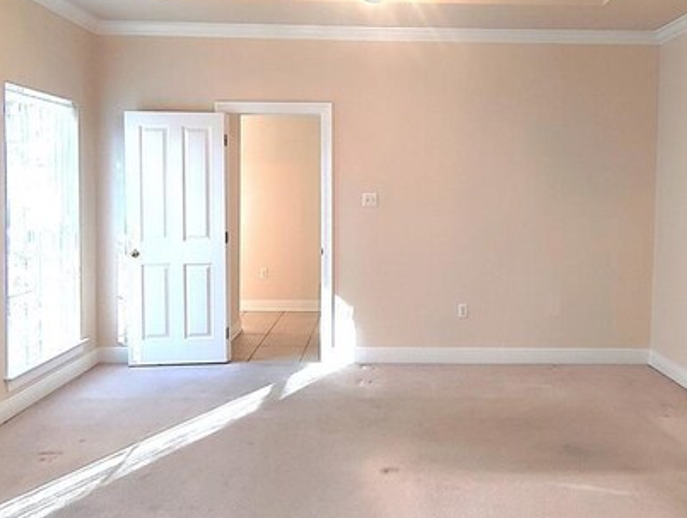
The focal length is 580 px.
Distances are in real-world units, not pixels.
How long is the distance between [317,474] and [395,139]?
2.63 metres

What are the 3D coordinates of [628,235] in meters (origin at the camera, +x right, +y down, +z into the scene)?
(2.36, -0.20, 4.57)

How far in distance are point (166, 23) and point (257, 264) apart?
3.09 meters

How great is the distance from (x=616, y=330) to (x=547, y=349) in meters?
0.59

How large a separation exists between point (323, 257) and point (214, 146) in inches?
49.0

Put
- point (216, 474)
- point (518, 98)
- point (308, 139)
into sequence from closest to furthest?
point (216, 474), point (518, 98), point (308, 139)

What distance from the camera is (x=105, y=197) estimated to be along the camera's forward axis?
4.86 m

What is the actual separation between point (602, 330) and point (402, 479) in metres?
2.57

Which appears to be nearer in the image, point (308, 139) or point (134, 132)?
point (134, 132)

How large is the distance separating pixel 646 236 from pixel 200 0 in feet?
12.8

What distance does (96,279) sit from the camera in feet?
16.2

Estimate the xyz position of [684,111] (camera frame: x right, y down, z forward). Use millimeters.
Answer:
(2557, -1096, 4009)

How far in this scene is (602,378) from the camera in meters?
4.33

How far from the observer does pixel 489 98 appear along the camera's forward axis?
449cm

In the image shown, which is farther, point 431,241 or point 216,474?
point 431,241

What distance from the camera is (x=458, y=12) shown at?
3.96 metres

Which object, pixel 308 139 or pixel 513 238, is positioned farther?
pixel 308 139

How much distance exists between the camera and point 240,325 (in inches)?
239

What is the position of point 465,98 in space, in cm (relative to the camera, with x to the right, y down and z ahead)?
(100, -131, 451)

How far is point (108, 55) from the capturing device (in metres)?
4.68

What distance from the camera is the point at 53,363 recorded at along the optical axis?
4350 mm

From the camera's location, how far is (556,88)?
4.44m

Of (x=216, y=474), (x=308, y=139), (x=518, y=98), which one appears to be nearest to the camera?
(x=216, y=474)
